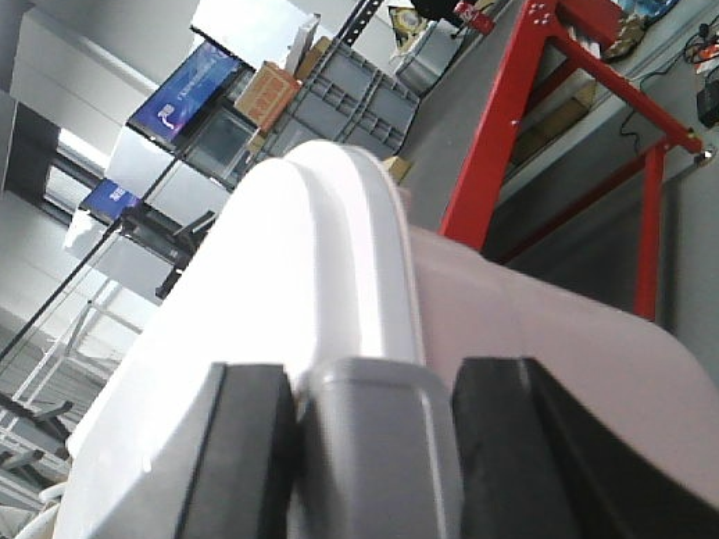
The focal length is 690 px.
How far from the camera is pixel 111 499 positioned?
255 millimetres

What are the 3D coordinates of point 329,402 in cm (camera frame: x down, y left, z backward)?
(1.9, 0.4, -10.1)

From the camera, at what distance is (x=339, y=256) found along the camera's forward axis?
0.544 feet

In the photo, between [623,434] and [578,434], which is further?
[623,434]

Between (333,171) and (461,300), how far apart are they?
5.0cm

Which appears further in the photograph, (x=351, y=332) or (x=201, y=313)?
(x=201, y=313)

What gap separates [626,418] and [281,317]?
0.441 ft

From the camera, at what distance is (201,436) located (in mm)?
91

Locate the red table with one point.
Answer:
(492, 150)

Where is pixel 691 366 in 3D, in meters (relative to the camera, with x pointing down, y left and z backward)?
(0.038, -0.131, -0.275)

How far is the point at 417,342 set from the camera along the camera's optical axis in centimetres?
15.0

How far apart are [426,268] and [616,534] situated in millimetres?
109

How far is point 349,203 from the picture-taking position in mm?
179

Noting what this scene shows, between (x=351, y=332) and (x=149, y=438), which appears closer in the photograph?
(x=351, y=332)

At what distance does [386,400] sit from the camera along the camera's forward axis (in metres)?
0.103

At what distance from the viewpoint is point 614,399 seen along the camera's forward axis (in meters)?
0.236

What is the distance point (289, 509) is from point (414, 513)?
0.019 meters

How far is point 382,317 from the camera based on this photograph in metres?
0.150
